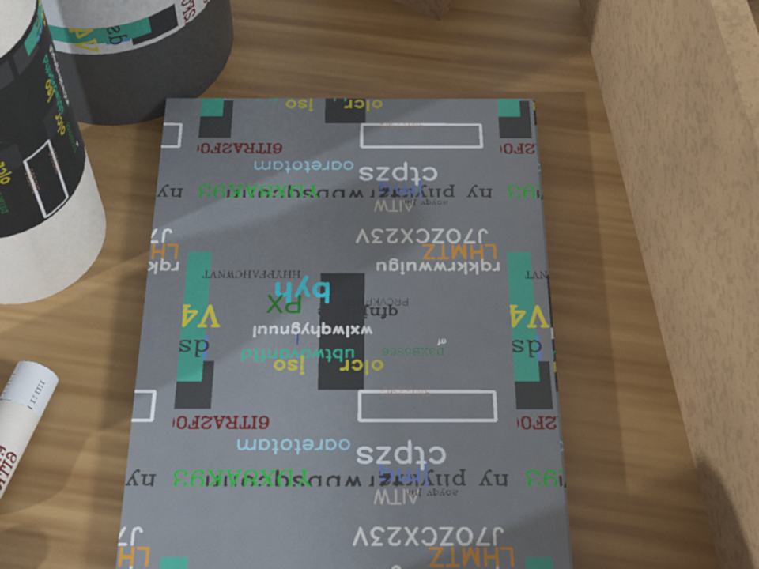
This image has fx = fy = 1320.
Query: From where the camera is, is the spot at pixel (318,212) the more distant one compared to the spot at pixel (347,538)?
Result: yes
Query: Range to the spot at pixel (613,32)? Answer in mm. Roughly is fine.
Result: roughly 481 mm
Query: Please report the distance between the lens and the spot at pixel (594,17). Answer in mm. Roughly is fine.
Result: roughly 510 mm
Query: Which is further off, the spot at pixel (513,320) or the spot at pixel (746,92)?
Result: the spot at pixel (513,320)
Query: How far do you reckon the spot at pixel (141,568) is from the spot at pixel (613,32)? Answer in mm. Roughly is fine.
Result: roughly 251 mm
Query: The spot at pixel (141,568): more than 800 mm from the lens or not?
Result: no
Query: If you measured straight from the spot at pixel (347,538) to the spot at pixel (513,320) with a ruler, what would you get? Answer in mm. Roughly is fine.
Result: roughly 94 mm
